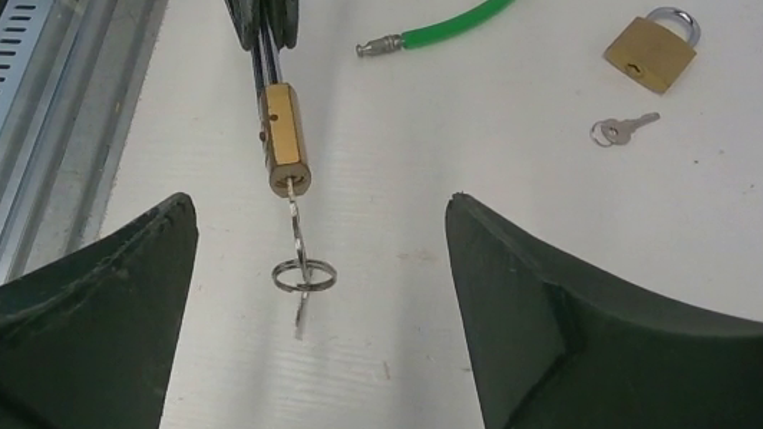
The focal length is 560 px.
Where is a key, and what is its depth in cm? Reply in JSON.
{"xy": [617, 131], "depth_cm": 37.3}
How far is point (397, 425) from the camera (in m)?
0.296
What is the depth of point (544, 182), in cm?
35.8
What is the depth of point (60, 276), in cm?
9.0
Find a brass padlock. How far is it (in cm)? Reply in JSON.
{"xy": [648, 52], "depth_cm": 38.3}
